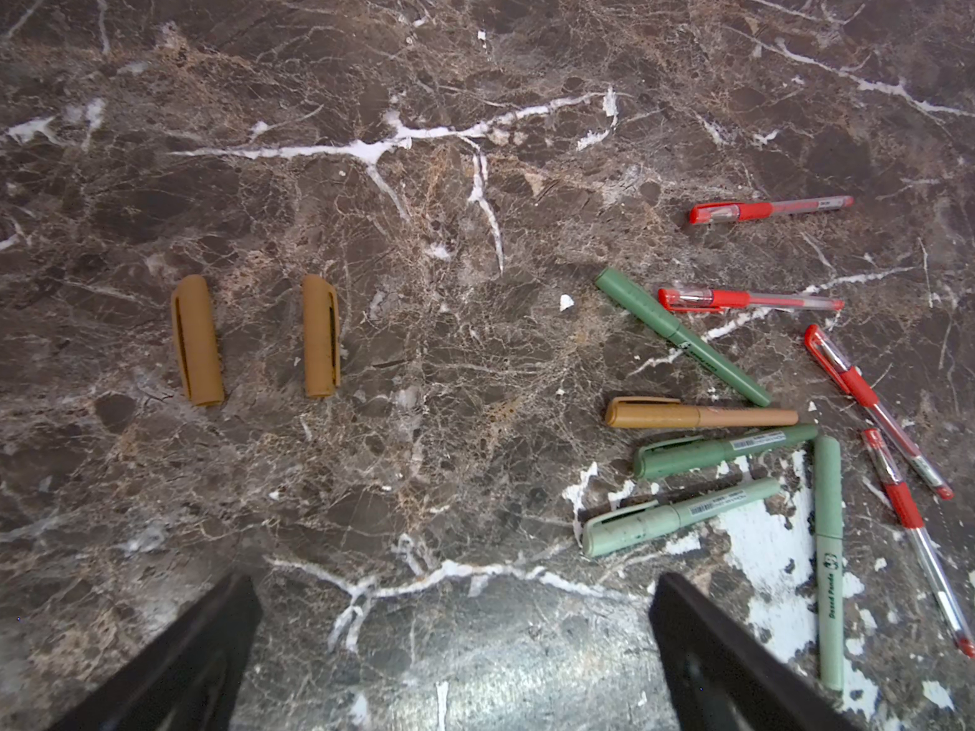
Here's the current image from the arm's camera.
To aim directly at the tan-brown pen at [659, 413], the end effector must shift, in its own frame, down.
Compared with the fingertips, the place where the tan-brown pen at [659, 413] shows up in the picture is higher.
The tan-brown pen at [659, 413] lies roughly 19.7 centimeters from the fingertips.
